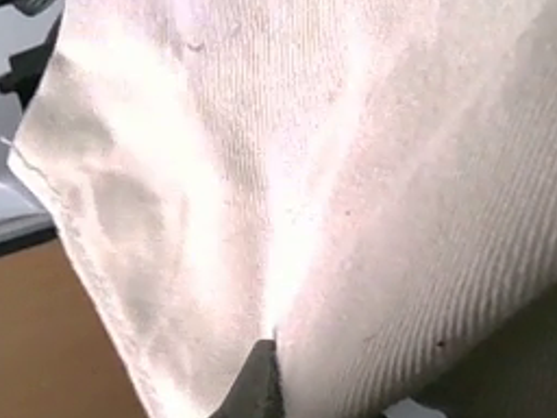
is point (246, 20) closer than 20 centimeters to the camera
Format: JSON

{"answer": true}

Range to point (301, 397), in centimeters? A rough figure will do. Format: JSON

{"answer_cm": 11}

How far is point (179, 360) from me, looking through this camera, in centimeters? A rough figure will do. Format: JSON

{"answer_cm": 17}

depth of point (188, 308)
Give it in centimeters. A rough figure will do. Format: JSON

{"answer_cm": 16}

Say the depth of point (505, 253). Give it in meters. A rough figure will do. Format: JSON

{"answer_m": 0.10}

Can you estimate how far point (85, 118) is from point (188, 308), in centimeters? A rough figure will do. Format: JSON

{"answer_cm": 5}

